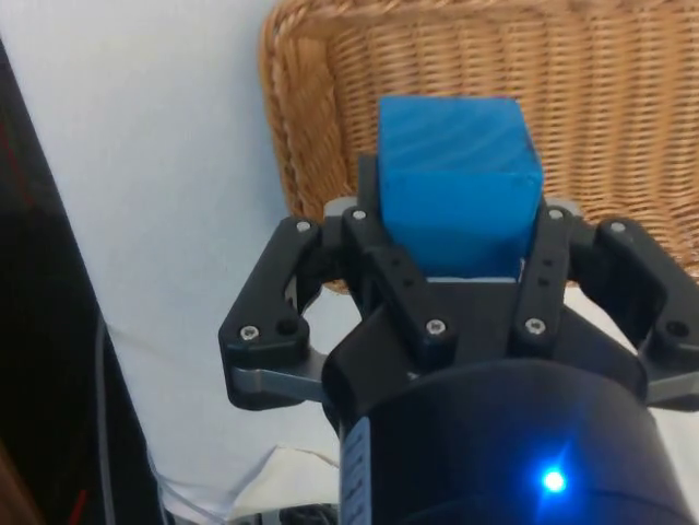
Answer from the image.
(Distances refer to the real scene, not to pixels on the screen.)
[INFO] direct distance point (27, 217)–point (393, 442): 150.5 cm
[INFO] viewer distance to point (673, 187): 42.3 cm
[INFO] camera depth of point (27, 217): 143.7 cm
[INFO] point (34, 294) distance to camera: 123.6 cm
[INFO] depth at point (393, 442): 11.4 cm
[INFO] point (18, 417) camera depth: 102.5 cm
